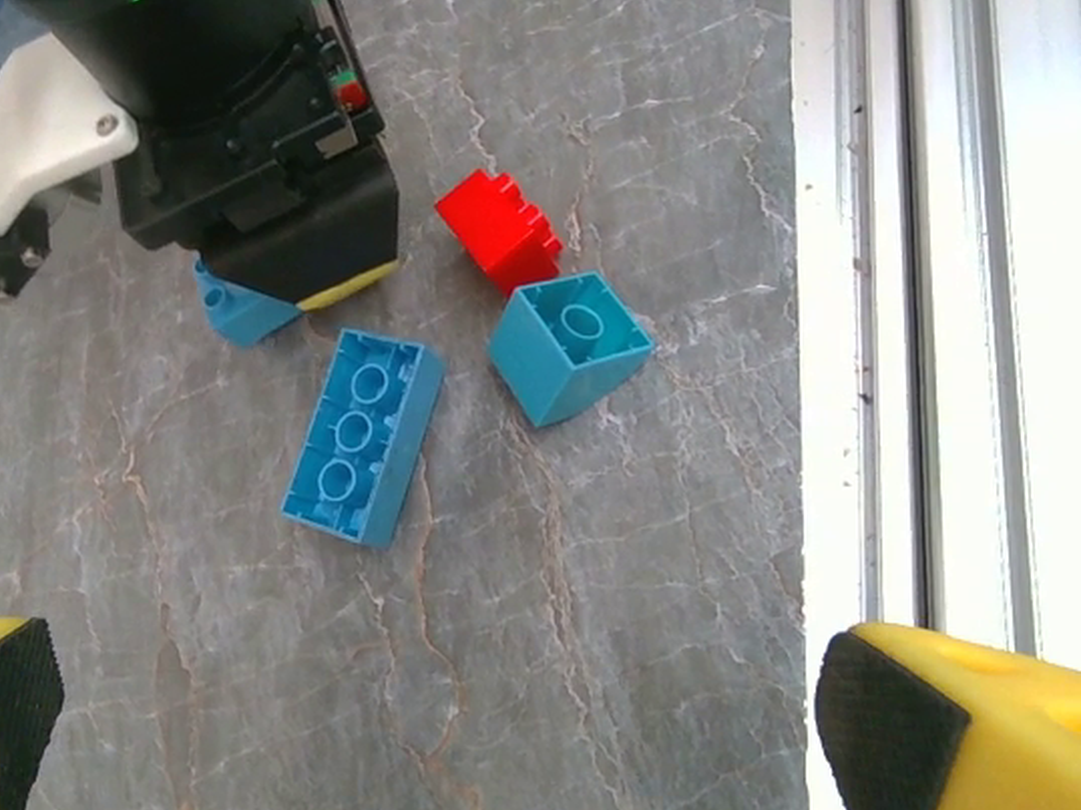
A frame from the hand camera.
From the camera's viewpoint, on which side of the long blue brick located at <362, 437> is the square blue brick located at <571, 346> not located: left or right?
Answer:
left
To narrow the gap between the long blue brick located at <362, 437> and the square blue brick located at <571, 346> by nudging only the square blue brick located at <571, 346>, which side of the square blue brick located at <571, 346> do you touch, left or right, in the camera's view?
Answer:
right
